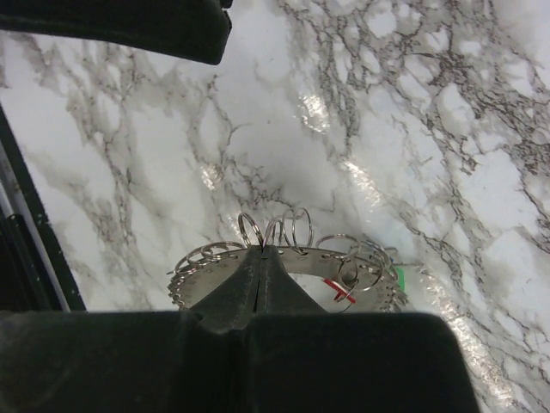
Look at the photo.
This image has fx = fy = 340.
1. I need to know which of the spot at pixel (369, 98) and the spot at pixel (213, 397) is farther from the camera.
The spot at pixel (369, 98).
2. Can you tell how far the spot at pixel (447, 218) is from the camera? Report lengths in millimetres.
249 mm.
3. What depth would a depth sensor at the camera report for the spot at pixel (178, 206)? Report lengths in millimetres.
303 mm.
4. Looking at this photo, what's the depth of the spot at pixel (423, 290)? Report lengths in millimetres.
251 mm.
